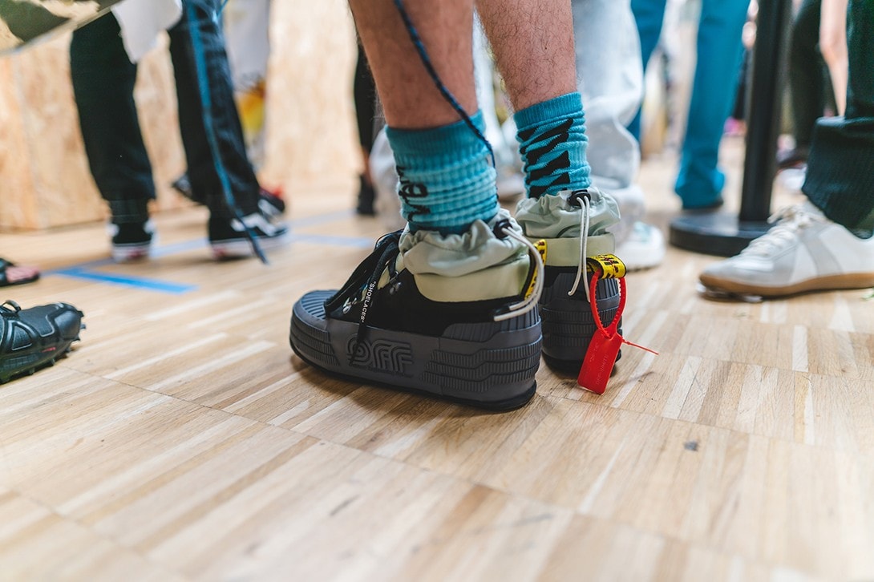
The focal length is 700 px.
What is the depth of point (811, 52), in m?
1.892
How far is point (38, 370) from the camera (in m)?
0.914
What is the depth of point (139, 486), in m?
0.643
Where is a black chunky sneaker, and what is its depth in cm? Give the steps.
Location: (429, 328)
Endpoints: (291, 322), (540, 329)
Size in pixels = sqrt((540 - 291)^2 + (329 - 322)^2) = 249 px
Real size ≈ 26.9 cm
Depth = focal length * real size / size in pixels = 700 * 26.9 / 249 = 75.6 cm
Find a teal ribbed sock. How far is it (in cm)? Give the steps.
Location: (444, 176)
Endpoints: (422, 129), (467, 229)
Size in pixels = sqrt((467 - 422)^2 + (229 - 129)^2) = 110 px
Real size ≈ 10.8 cm
Depth = focal length * real size / size in pixels = 700 * 10.8 / 110 = 68.7 cm
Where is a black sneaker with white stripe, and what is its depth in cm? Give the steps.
Location: (238, 238)
Endpoints: (210, 239), (288, 229)
Size in pixels = sqrt((288 - 210)^2 + (239 - 229)^2) = 79 px
Real size ≈ 17.8 cm
Depth = focal length * real size / size in pixels = 700 * 17.8 / 79 = 157.7 cm
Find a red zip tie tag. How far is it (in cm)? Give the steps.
Location: (608, 333)
Endpoints: (598, 394), (610, 255)
Size in pixels = sqrt((610 - 598)^2 + (394 - 255)^2) = 140 px
Real size ≈ 15.7 cm
Depth = focal length * real size / size in pixels = 700 * 15.7 / 140 = 78.5 cm
